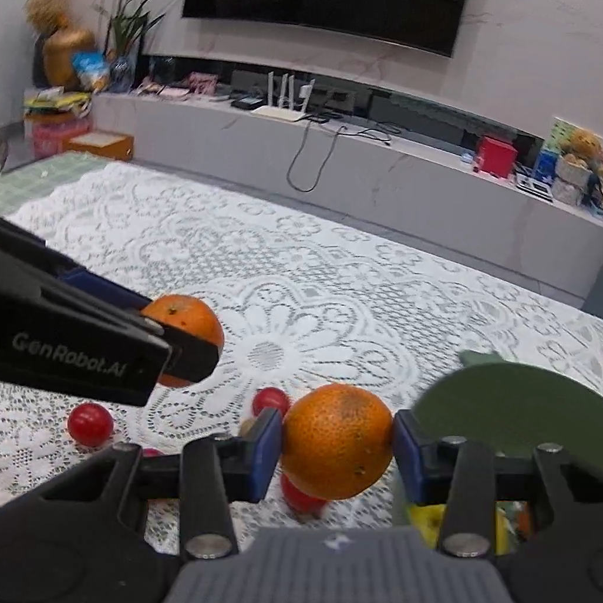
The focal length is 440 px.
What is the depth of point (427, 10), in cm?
132.8
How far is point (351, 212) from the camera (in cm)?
167.1
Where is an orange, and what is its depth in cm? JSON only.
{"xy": [337, 432], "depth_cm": 14.6}
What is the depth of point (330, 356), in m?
0.385
